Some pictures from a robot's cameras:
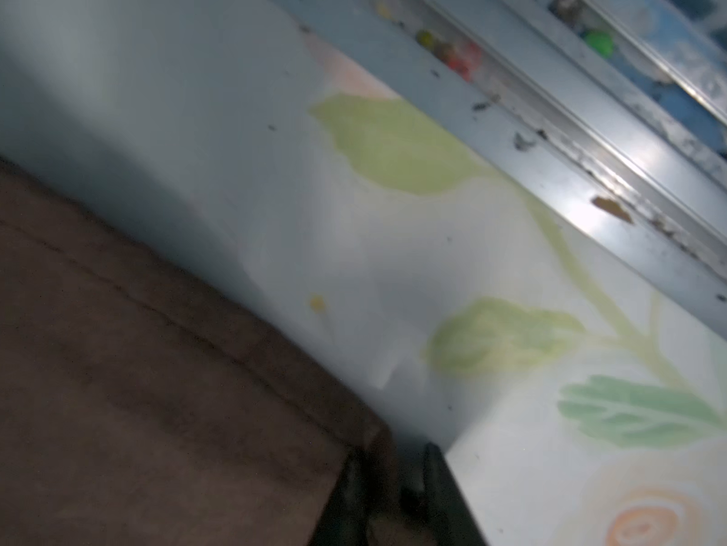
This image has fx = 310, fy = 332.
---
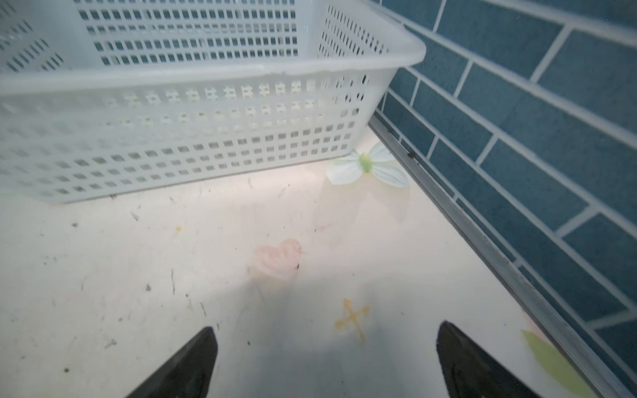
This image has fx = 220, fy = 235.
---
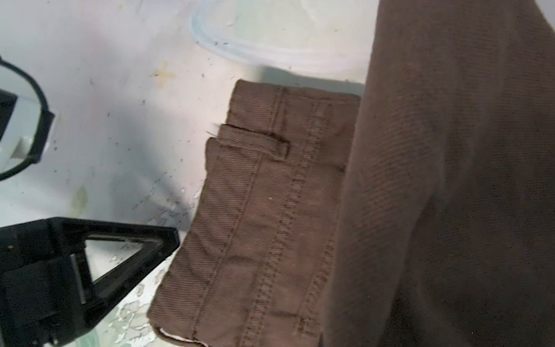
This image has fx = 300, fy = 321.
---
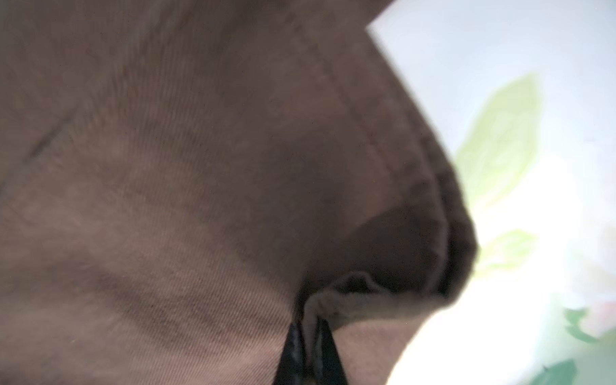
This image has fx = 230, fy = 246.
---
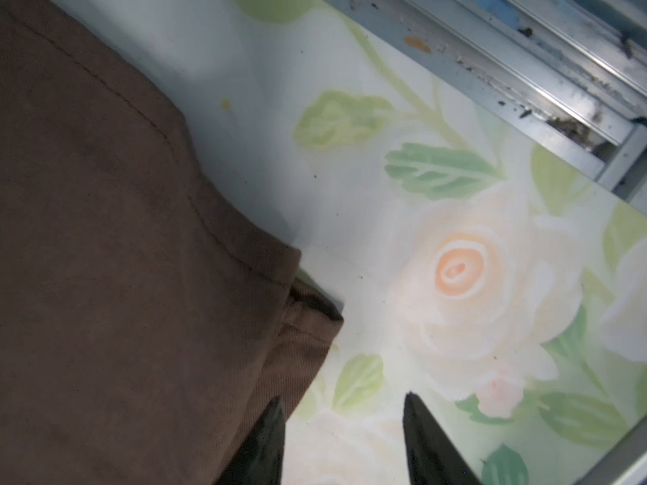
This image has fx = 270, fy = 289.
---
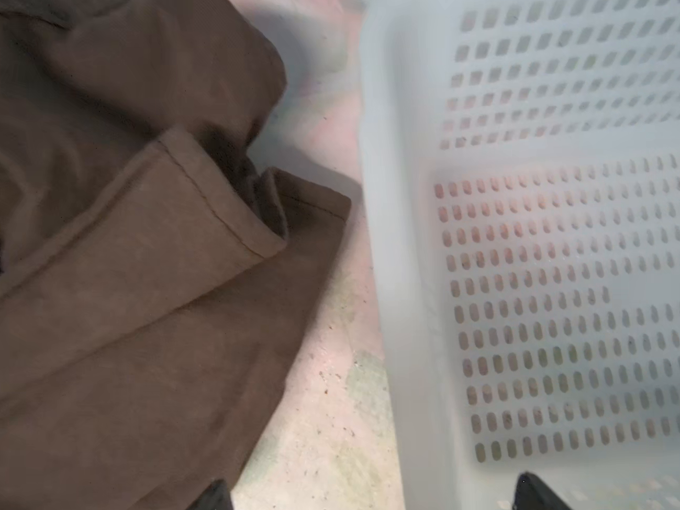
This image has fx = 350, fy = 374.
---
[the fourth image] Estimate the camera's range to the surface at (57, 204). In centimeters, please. 8.7
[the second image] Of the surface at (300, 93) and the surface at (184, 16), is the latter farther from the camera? Yes
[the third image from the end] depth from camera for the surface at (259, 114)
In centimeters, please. 8.5
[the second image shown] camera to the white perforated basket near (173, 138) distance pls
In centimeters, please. 15.4
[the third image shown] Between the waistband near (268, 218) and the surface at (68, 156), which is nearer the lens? waistband near (268, 218)
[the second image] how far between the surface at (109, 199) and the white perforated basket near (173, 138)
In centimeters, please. 9.8
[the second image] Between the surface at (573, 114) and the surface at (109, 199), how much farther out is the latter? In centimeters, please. 2.7
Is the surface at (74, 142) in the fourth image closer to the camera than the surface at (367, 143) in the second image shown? Yes
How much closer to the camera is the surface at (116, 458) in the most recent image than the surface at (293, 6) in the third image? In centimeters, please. 9.2
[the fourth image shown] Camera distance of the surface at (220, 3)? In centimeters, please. 7.4
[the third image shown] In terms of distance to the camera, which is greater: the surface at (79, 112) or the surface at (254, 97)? surface at (79, 112)
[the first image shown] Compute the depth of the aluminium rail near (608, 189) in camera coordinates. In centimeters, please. 9.0
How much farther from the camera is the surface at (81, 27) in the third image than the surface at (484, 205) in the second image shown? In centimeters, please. 8.2
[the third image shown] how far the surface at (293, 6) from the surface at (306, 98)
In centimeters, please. 8.9
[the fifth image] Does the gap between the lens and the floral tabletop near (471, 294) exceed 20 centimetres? No
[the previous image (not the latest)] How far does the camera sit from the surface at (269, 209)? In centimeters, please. 13.2
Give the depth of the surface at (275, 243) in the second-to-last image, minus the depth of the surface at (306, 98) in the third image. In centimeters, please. -9.8
